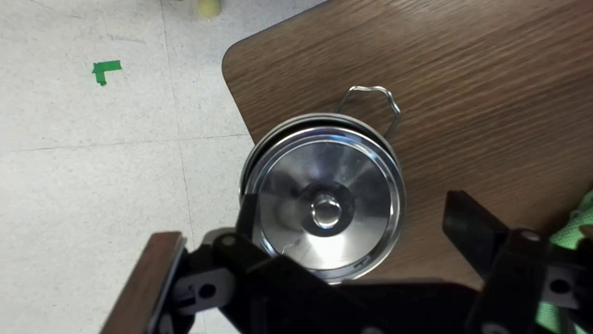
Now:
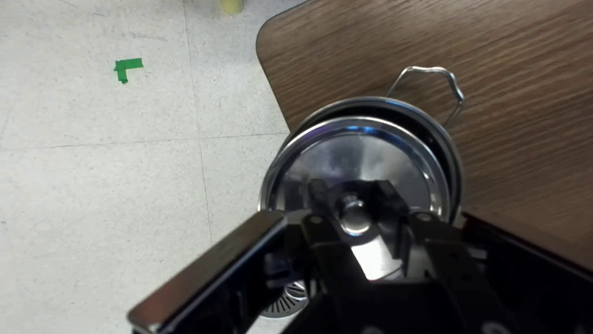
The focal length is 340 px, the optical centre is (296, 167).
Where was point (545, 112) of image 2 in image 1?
[469, 124]
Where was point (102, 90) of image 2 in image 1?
[80, 92]
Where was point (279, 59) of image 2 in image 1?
[242, 79]
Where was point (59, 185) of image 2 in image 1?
[38, 188]
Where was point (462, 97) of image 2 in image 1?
[399, 111]
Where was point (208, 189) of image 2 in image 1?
[189, 188]
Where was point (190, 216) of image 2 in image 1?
[172, 216]
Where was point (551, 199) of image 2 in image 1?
[477, 197]
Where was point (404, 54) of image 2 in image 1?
[350, 75]
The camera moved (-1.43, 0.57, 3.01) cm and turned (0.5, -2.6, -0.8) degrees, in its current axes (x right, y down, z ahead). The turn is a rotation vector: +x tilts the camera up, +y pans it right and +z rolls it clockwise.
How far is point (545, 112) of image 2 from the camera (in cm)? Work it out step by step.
Same point in image 1: (469, 124)
Lens distortion: small
Corrected for the turn = (469, 124) rotated by (-0.5, 2.6, 0.8) degrees = (489, 129)
Disparity in x = 489 - 545 = -56 px
Pixels from centre = 489 - 296 = 193 px
Depth = (focal length * move right - pixels from centre * move ahead) / disparity = (340 * (-1.43) - 193 * 3.01) / (-56) = (-486.2 - 580.93) / (-56) = -1067.13 / (-56) = 19.1 cm
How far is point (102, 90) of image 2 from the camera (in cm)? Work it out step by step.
Same point in image 1: (80, 92)
Lens distortion: small
Corrected for the turn = (80, 92) rotated by (-0.5, 2.6, 0.8) degrees = (102, 94)
Disparity in y = 94 - 90 = 4 px, too small to triangulate
Estimated depth ≈ 90.7 cm
